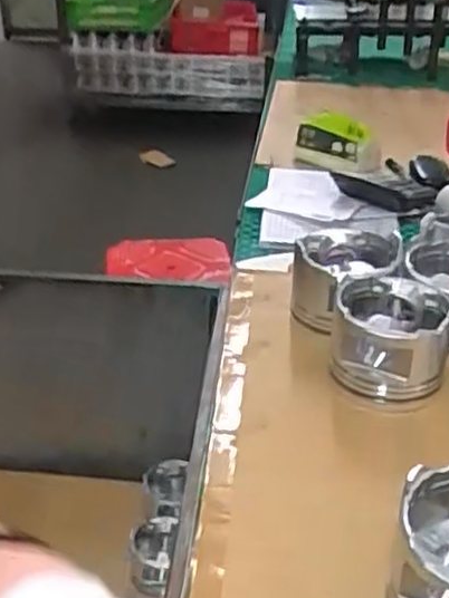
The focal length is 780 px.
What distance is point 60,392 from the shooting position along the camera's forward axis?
133.5 centimetres

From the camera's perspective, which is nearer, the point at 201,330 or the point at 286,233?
the point at 286,233

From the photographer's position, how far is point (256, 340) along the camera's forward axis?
74.9 cm

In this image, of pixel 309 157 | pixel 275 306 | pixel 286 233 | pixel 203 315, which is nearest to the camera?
pixel 275 306

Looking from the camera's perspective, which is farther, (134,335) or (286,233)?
(134,335)

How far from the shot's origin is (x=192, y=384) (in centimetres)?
127.1

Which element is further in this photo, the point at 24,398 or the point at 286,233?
the point at 24,398

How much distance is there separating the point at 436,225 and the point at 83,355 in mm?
620

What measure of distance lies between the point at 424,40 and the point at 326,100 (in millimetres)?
440

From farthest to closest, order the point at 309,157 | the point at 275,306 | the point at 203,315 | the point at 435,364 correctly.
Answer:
the point at 309,157, the point at 203,315, the point at 275,306, the point at 435,364

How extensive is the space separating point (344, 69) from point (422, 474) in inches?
70.63

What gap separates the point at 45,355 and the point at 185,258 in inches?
23.09

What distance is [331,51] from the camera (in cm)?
204.4

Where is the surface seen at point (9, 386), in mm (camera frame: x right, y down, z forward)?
(-358, 147, 1338)

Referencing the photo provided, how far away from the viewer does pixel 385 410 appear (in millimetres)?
662

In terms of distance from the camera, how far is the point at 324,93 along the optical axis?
173.5 centimetres

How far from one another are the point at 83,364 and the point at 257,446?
0.723 m

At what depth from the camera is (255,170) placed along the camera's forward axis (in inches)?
53.51

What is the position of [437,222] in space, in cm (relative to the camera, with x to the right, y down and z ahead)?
(28.0, -10.1, 101.1)

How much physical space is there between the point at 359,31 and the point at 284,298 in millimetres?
1300

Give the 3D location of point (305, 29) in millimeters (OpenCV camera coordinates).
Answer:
(197, -652, 1888)

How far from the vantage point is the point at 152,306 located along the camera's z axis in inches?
49.28

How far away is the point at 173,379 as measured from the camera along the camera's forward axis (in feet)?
4.205
